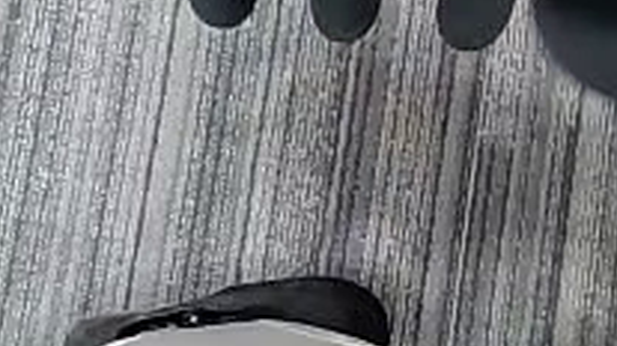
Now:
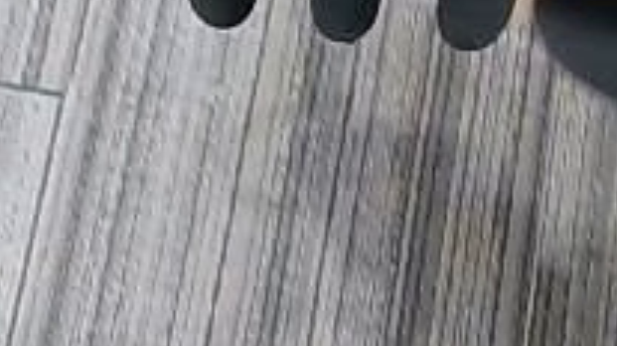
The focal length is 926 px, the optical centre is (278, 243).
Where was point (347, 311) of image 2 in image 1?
[283, 195]
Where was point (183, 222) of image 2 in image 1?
[111, 104]
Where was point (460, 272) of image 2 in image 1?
[400, 155]
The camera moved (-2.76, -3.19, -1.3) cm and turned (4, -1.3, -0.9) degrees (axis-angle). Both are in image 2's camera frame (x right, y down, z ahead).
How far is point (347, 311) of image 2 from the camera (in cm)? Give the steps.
In image 1: (283, 195)
Lens distortion: small
Without the rotation = (283, 195) rotated by (-4, 1.3, 0.9) degrees = (304, 260)
Disparity in y = 260 - 311 = -51 px
Pixels from centre = 260 - 243 = 17 px
Depth = (focal length × move down - pixels from centre × move ahead) / disparity = (926 × (-3.19) - 17 × (-1.3)) / (-51) = (-2953.94 - (-22.1)) / (-51) = -2931.84 / (-51) = 57.5 cm
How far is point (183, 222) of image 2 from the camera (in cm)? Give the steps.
In image 1: (111, 104)
Lens distortion: small
Without the rotation = (111, 104) rotated by (-4, 1.3, 0.9) degrees = (136, 168)
Disparity in y = 168 - 222 = -54 px
Pixels from centre = 168 - 243 = -75 px
Depth = (focal length × move down - pixels from centre × move ahead) / disparity = (926 × (-3.19) - (-75) × (-1.3)) / (-54) = (-2953.94 - 97.5) / (-54) = -3051.44 / (-54) = 56.5 cm
